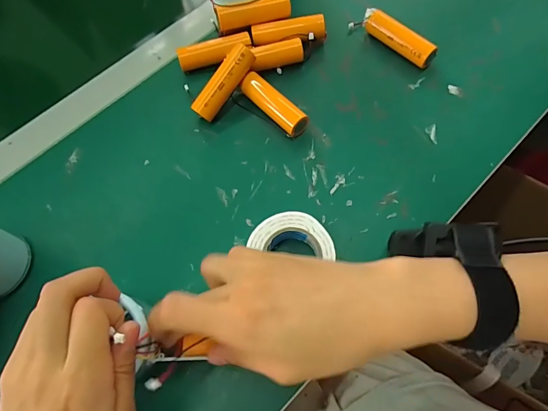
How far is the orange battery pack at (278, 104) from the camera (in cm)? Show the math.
Endpoints: (245, 76), (303, 131)
Actual size: about 7.2 cm
Size in pixels = sqrt((303 - 245)^2 + (131 - 76)^2) = 80 px
Focal length: about 370 px
Depth = focal length * actual size / size in pixels = 370 * 7.2 / 80 = 33.3 cm
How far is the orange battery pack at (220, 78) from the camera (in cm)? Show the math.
Endpoints: (248, 47), (199, 116)
Actual size: about 7.4 cm
Size in pixels = sqrt((248 - 199)^2 + (116 - 47)^2) = 85 px
Depth = focal length * actual size / size in pixels = 370 * 7.4 / 85 = 32.2 cm
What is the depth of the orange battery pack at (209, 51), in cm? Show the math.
Endpoints: (178, 61), (251, 42)
Actual size: about 7.4 cm
Size in pixels = sqrt((251 - 178)^2 + (61 - 42)^2) = 75 px
Depth = focal length * actual size / size in pixels = 370 * 7.4 / 75 = 36.5 cm
